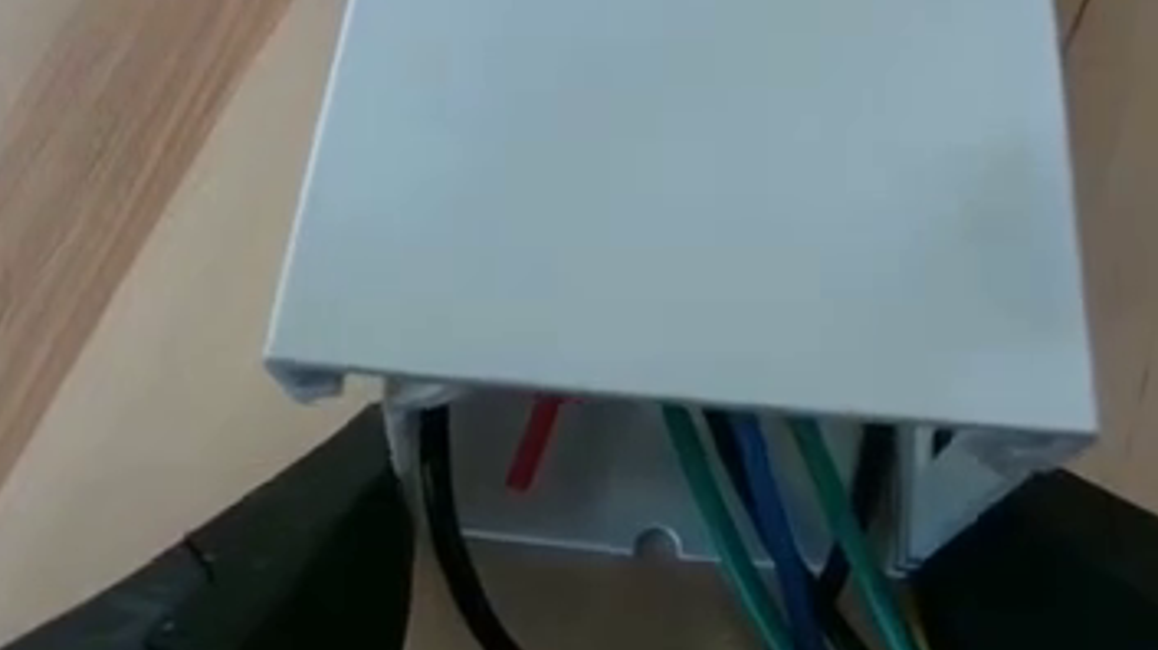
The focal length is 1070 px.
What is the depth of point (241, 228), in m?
0.125
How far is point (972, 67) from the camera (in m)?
0.079
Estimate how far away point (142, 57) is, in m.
0.135
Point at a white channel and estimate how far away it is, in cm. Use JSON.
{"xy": [693, 60], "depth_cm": 7.9}
